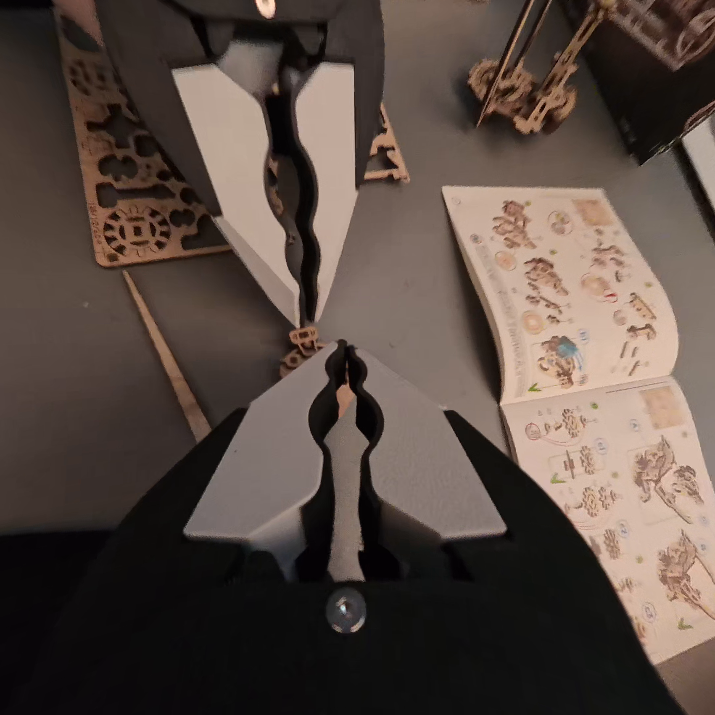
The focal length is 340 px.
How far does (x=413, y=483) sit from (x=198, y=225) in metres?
0.182

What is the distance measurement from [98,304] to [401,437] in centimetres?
16.6

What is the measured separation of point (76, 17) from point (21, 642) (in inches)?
8.79

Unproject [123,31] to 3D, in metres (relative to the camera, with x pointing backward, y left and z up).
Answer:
(-0.098, 0.065, 0.089)

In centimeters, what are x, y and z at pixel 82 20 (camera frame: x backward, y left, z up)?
(-12.8, 10.0, 12.1)

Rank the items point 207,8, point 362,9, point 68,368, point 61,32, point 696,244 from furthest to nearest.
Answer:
point 696,244, point 61,32, point 68,368, point 362,9, point 207,8

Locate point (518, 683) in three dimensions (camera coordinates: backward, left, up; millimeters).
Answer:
(-41, -20, -42)

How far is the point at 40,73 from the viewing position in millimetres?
191

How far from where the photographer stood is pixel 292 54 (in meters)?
0.127

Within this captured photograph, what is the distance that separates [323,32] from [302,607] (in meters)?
0.169

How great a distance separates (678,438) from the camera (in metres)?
0.226

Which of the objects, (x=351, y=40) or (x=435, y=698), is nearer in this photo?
(x=435, y=698)

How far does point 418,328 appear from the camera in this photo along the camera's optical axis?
206mm

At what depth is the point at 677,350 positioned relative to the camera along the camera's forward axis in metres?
0.252

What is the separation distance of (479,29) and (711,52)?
158 mm

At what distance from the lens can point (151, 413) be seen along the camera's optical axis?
158 mm

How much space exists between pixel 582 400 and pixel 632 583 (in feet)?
0.352

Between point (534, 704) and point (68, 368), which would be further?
point (68, 368)

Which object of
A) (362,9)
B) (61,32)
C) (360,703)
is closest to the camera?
(360,703)

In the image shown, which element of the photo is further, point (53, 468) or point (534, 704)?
point (53, 468)

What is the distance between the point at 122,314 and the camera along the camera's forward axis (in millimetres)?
167

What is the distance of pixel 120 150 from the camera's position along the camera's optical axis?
18.5cm

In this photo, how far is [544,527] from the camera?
0.211ft
